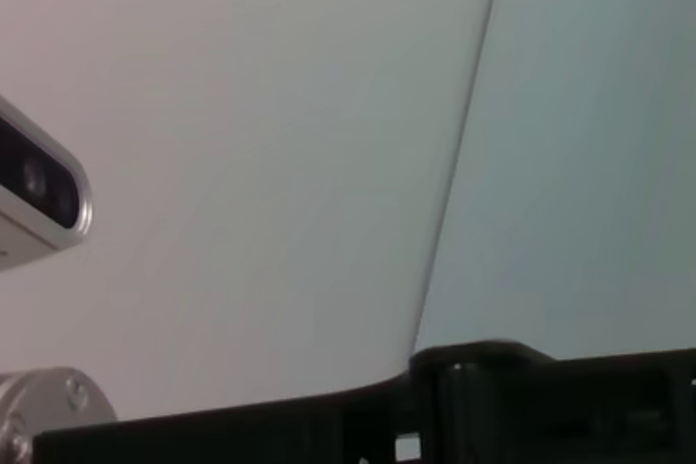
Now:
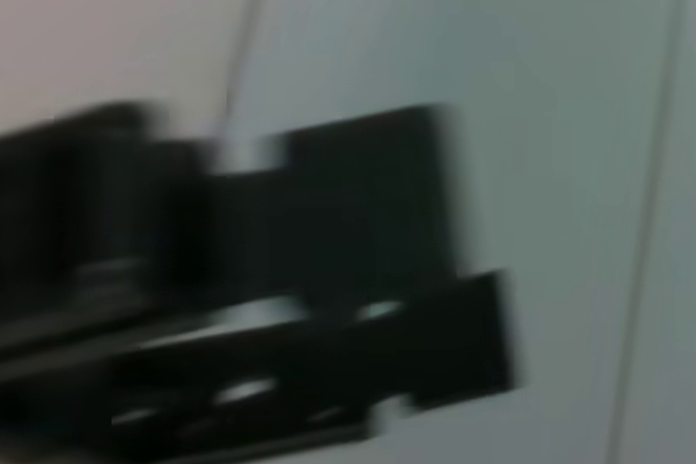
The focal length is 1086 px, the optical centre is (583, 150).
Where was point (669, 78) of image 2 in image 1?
out of view
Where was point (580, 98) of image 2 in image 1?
out of view
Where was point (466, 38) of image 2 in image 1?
[694, 89]
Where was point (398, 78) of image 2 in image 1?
[627, 126]
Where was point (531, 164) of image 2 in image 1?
out of view
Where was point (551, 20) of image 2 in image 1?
out of view
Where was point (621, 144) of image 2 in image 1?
out of view
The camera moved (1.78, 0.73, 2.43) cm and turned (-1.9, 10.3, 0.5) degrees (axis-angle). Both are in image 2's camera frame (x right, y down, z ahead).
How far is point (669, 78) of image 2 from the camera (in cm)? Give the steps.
Same point in image 1: out of view, so can't triangulate
Depth by eye ≈ 58.7 cm
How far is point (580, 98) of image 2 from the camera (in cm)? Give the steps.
Same point in image 1: out of view, so can't triangulate
Depth by eye ≈ 62.2 cm
